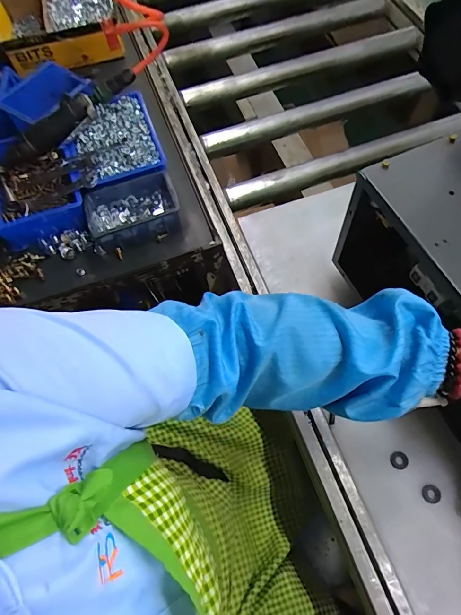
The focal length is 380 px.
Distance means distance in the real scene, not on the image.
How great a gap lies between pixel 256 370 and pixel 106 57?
2.937ft

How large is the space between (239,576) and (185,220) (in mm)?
553

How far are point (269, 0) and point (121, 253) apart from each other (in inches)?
32.92

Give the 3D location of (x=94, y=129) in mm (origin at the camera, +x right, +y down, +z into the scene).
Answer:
(-235, -309, 682)

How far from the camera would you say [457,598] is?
1.339 feet

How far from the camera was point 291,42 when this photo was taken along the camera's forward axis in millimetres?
984

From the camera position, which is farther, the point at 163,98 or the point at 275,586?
the point at 163,98

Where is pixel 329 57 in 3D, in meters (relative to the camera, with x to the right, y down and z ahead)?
(0.235, -0.586, 0.904)

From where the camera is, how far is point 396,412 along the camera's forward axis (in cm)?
29.1

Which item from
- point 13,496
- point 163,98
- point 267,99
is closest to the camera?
point 13,496

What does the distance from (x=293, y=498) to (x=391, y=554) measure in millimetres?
249

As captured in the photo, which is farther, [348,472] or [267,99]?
[267,99]

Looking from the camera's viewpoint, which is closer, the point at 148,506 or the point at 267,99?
the point at 148,506

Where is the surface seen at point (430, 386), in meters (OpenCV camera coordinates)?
(0.154, 0.061, 0.282)

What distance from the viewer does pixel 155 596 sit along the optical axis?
0.781 feet

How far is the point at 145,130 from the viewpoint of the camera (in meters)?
0.694

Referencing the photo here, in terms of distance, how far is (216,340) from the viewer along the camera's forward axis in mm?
295

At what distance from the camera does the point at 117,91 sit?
0.699 metres

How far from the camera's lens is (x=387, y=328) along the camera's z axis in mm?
307

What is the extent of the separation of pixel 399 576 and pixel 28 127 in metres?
0.907

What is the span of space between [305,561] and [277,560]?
0.224 feet

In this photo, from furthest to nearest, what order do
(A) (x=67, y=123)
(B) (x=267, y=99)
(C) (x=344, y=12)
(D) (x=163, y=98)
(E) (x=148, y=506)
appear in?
(B) (x=267, y=99), (C) (x=344, y=12), (D) (x=163, y=98), (A) (x=67, y=123), (E) (x=148, y=506)

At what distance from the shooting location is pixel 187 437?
608mm
